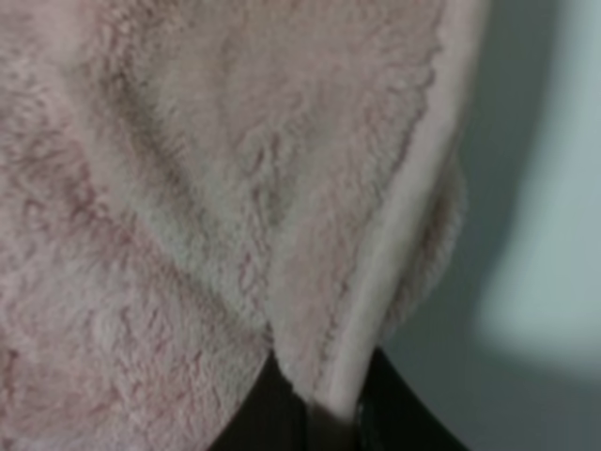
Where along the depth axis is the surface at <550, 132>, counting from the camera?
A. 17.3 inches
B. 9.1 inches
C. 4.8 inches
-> C
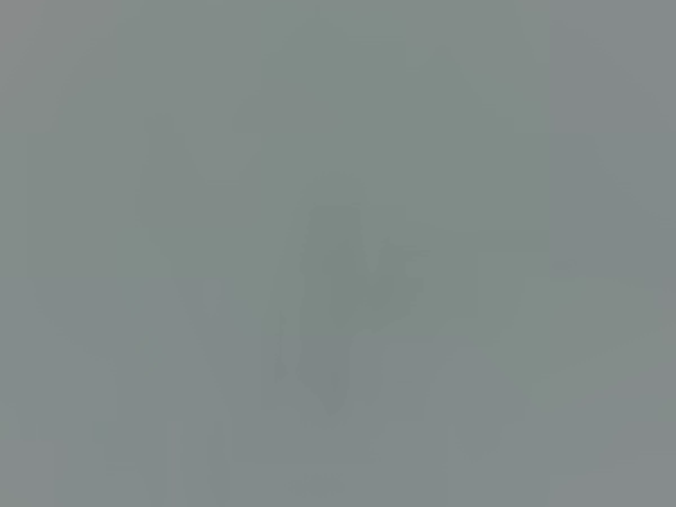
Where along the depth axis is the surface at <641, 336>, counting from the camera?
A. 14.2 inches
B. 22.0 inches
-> A
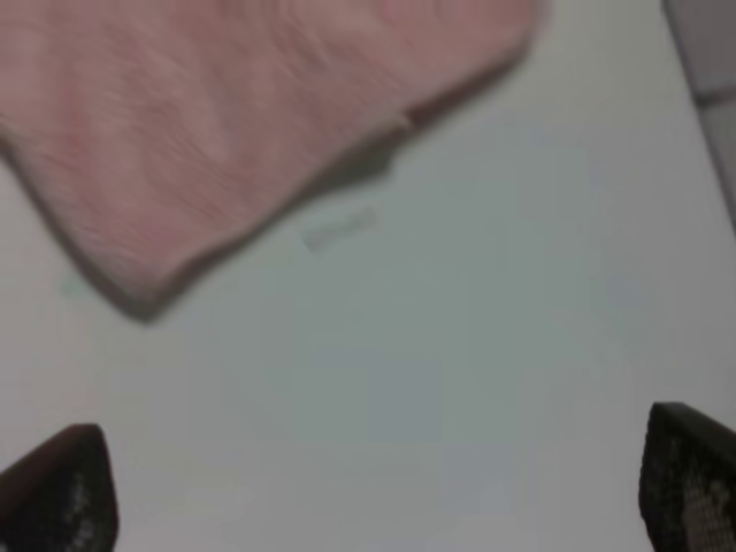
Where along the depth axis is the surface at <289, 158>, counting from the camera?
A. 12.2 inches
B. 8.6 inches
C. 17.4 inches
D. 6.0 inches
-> A
